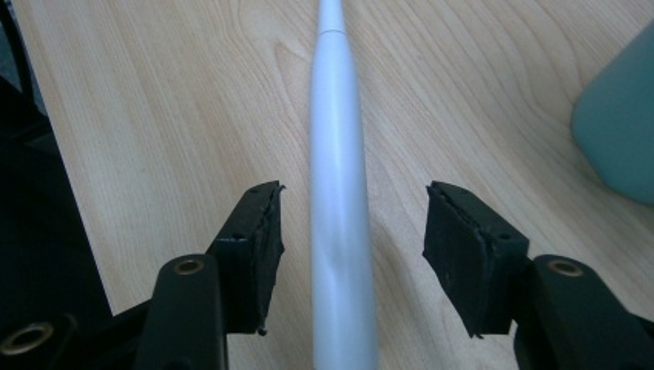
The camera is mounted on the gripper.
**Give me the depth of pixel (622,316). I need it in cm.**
About 5.4 cm

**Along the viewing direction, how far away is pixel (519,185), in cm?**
About 15.6 cm

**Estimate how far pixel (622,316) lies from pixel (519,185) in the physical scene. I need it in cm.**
About 11.2 cm

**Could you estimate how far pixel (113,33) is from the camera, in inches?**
About 7.5 in

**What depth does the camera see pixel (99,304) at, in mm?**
About 155 mm

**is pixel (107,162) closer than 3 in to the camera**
No

